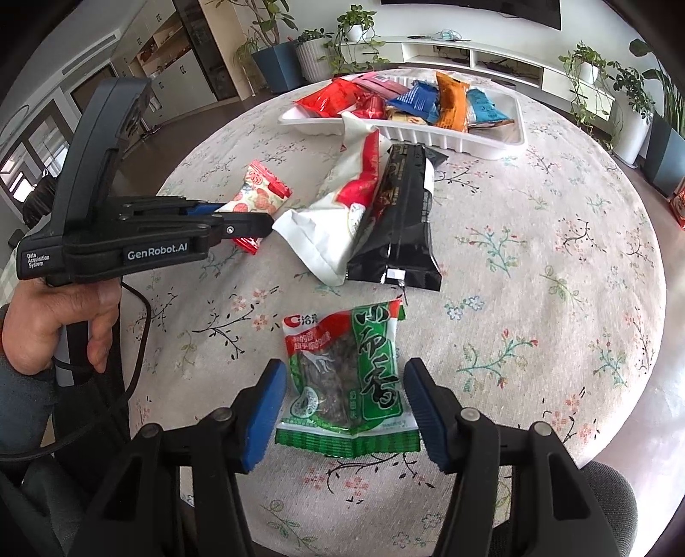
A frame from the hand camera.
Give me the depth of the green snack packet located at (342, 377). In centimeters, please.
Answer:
11.7 cm
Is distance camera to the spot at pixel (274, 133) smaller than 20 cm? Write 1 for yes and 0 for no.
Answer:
0
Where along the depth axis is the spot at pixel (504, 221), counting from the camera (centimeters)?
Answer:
16.3 cm
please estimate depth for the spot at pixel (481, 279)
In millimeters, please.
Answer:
144 mm
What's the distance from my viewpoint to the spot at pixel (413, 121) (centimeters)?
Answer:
21.5 cm
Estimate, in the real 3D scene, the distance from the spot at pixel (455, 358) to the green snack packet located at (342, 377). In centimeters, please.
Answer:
5.9 cm
